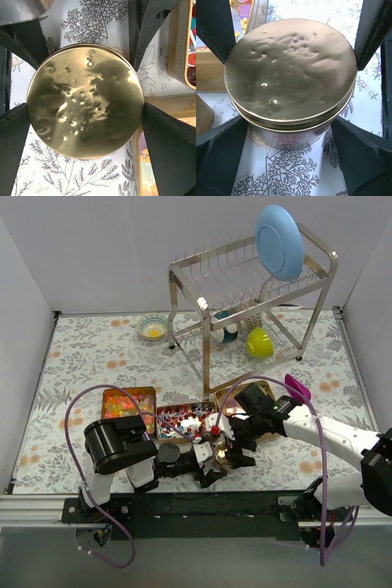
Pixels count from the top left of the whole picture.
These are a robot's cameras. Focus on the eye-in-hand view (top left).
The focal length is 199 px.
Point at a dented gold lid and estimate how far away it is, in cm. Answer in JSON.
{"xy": [85, 100], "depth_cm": 13.5}
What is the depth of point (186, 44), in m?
0.143
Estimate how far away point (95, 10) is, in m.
0.192
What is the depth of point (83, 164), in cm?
22.3
